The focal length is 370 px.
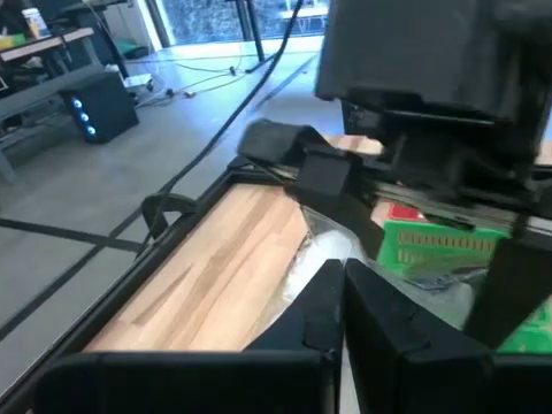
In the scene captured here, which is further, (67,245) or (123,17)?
(123,17)

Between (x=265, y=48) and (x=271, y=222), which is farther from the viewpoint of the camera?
(x=265, y=48)

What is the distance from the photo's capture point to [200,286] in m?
0.466

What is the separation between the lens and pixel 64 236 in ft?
7.397

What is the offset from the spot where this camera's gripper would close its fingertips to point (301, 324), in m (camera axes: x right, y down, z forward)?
(-0.016, 0.001, -0.042)

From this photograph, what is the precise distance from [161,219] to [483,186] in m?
0.516

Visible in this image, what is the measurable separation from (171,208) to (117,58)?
3.979m

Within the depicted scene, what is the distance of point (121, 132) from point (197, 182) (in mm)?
1380

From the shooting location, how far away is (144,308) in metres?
0.456

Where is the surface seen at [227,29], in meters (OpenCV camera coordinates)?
(-0.585, -2.172, 4.637)

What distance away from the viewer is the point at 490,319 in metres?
0.115

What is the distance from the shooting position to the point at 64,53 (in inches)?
140.14

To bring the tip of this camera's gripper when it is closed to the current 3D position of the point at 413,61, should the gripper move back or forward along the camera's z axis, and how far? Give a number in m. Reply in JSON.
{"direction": "back", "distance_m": 0.023}

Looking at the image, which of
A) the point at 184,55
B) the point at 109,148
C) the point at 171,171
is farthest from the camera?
the point at 184,55

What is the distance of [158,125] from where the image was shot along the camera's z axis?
345.0 centimetres

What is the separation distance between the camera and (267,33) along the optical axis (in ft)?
14.617

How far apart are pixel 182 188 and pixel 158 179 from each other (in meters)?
0.257

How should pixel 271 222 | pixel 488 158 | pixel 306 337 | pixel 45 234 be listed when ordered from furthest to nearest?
pixel 45 234 > pixel 271 222 > pixel 488 158 > pixel 306 337

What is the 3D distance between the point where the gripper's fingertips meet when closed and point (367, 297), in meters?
0.031

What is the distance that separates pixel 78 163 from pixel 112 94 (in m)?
0.673

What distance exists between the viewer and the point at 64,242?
220.8 centimetres

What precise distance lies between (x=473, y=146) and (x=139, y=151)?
10.437 ft

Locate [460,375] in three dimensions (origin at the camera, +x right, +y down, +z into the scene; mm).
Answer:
(20, 18, 39)

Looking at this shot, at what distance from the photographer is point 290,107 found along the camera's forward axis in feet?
10.399

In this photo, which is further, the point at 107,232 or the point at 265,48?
the point at 265,48

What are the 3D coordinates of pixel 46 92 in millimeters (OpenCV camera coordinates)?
(-1901, -954, 3294)

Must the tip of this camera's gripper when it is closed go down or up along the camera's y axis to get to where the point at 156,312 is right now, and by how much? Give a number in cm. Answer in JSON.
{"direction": "down", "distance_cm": 10.2}
